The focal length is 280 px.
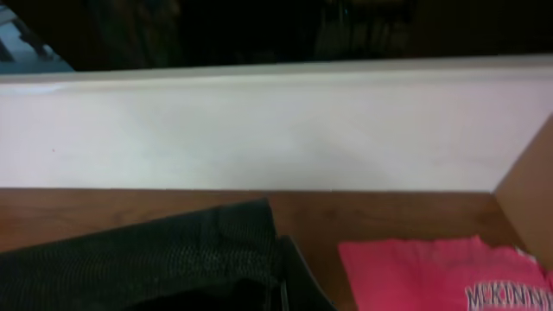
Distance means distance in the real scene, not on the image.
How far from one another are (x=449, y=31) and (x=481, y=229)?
496 millimetres

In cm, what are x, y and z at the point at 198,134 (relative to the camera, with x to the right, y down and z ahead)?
(-19.4, -5.1, 72.2)

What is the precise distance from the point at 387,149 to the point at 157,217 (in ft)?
2.173

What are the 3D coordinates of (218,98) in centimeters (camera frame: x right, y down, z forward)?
(-12.8, -12.9, 64.6)

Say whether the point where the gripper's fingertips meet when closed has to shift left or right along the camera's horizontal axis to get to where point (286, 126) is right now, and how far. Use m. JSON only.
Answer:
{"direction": "right", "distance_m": 0.031}

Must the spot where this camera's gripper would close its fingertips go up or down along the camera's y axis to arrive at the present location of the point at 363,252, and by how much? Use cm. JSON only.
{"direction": "down", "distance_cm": 20.7}

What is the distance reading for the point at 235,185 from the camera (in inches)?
33.46

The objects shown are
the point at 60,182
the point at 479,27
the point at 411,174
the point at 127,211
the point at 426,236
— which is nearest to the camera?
the point at 479,27

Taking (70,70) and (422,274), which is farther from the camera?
(70,70)

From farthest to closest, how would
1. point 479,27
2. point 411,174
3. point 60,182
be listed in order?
point 60,182 > point 411,174 > point 479,27

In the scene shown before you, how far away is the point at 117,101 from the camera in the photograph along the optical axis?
0.670m

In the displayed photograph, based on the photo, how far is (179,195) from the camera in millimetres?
863

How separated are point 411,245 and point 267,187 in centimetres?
41.1

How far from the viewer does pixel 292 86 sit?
615 mm

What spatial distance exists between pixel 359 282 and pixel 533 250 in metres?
0.416

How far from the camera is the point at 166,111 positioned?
68.0cm

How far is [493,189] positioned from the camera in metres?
0.786

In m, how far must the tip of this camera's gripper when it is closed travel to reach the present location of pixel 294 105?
0.574

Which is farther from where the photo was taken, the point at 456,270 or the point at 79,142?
the point at 79,142

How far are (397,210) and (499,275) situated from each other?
252mm

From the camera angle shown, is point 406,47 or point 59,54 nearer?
point 406,47

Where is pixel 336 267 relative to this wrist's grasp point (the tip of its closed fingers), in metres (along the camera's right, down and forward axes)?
(0.150, 0.236, 0.572)

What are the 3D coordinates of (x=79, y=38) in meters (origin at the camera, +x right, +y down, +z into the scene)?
(-0.434, -0.259, 0.621)

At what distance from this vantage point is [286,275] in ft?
0.220

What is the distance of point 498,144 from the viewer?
68.0cm

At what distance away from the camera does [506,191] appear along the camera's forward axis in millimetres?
738

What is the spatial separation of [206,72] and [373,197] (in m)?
0.566
